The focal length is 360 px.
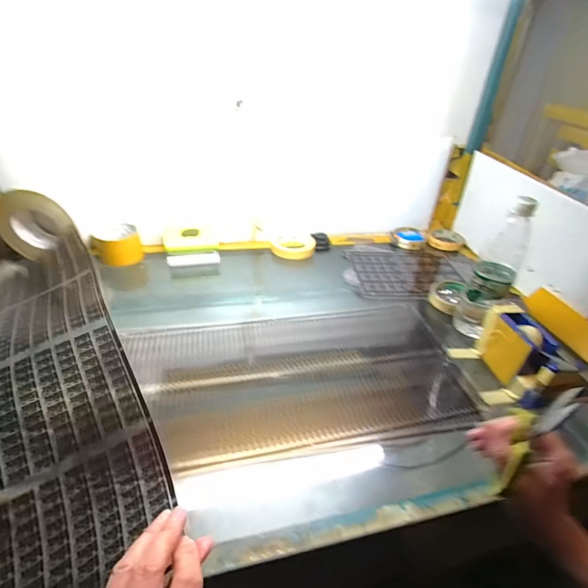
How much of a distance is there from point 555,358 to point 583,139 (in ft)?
1.990

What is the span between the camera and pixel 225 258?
0.875m

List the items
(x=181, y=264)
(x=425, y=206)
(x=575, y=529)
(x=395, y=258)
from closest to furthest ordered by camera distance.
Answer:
(x=575, y=529) < (x=181, y=264) < (x=395, y=258) < (x=425, y=206)

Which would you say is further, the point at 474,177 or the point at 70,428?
the point at 474,177

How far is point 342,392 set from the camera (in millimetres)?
555

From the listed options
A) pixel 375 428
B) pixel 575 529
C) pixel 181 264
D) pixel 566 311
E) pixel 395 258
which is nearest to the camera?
pixel 575 529

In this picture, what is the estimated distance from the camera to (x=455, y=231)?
97.9 cm

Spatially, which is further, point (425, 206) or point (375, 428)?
point (425, 206)

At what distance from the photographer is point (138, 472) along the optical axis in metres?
0.332

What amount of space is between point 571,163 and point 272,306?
0.738 meters

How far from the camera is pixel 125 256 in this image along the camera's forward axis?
0.751 m

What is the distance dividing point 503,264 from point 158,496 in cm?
57.3

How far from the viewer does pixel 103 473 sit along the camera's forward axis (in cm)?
34.0

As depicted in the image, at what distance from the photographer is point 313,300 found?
94.5 cm

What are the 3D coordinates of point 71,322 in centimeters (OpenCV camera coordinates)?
(-26.9, 3.6, 45.7)

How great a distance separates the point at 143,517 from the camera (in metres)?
0.299

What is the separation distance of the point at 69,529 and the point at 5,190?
642 millimetres

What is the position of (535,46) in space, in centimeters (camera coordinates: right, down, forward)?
(61.0, -61.7, 90.6)

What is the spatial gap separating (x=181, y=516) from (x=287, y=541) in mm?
121

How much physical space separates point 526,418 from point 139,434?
1.223 feet

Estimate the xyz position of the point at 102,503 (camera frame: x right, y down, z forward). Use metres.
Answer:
(-0.167, 0.185, 0.319)

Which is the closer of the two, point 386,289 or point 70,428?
point 70,428

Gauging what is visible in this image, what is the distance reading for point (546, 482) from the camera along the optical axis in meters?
0.311
